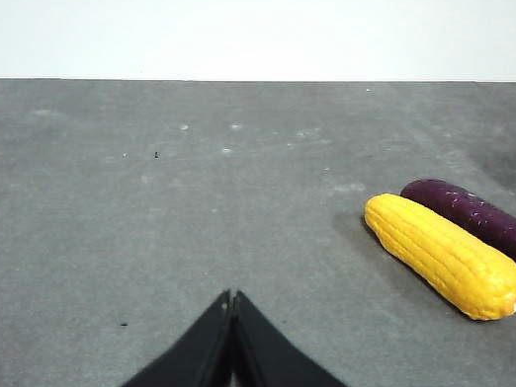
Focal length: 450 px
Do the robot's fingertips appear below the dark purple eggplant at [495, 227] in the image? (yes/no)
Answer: yes
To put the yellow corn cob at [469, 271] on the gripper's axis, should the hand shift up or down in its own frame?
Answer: down
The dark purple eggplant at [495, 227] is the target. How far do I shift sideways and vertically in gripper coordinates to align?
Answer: right by 0.189 m and down by 0.049 m
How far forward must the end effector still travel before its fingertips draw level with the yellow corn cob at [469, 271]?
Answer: 0.136 m
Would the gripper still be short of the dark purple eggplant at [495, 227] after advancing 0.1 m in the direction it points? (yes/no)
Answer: yes
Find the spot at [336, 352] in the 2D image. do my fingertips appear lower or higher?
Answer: higher
